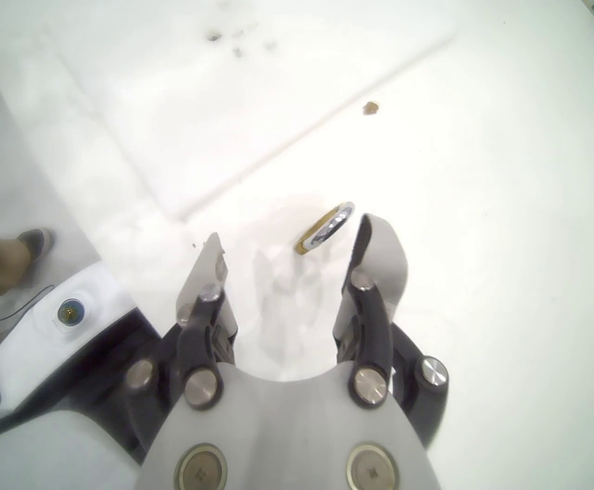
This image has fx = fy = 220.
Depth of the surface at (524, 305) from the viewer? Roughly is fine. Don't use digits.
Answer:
seven inches
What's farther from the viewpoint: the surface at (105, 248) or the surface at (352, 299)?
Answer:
the surface at (105, 248)
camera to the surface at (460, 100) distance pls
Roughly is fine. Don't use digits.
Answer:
seven inches
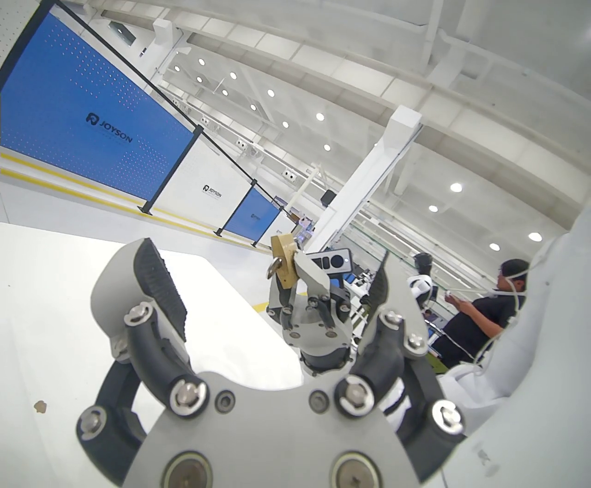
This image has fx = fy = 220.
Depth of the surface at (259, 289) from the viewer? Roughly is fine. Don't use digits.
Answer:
one hundred fourteen inches
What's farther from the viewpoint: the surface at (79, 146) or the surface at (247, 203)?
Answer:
the surface at (247, 203)
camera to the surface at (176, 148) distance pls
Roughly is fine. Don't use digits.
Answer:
ninety-one inches
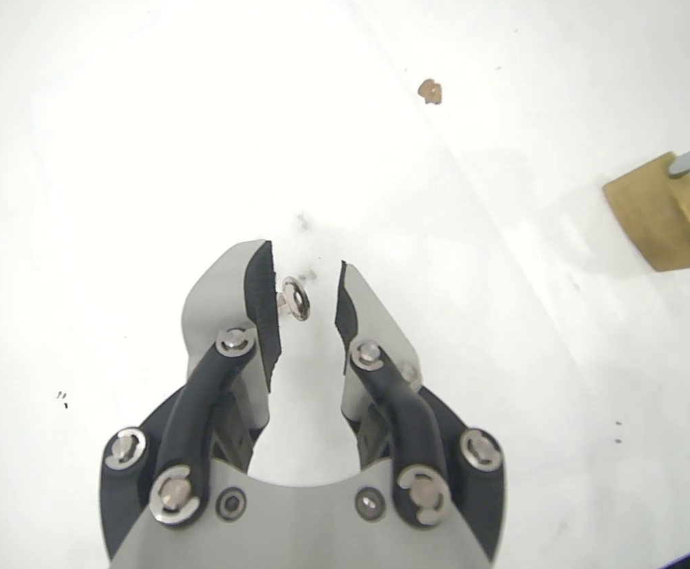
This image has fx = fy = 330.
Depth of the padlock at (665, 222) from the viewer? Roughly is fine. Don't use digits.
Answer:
five inches
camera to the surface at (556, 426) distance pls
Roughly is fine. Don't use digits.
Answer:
six inches
